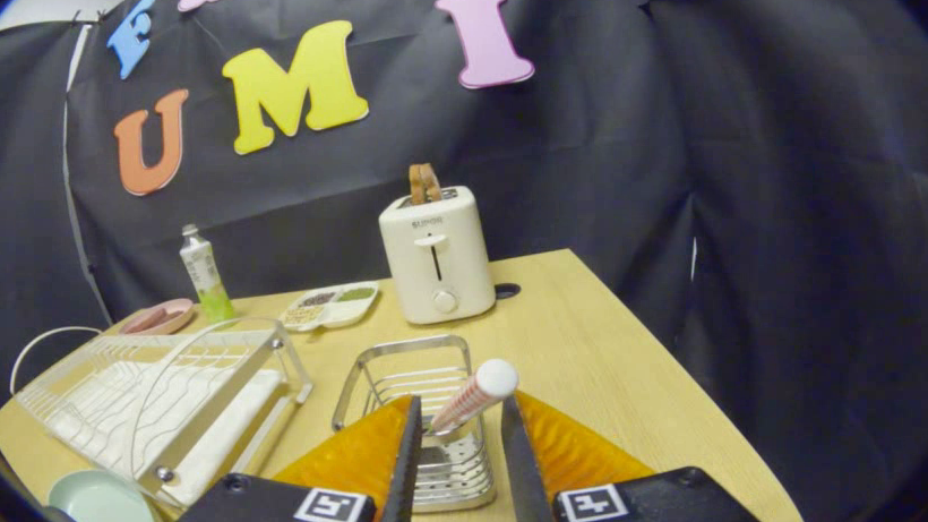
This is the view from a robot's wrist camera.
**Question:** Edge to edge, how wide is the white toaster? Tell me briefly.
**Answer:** A grasp on the white toaster requires a jaw opening of about 11.7 centimeters.

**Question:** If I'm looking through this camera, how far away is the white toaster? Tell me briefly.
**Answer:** From the lens, the white toaster is about 41.9 centimeters away.

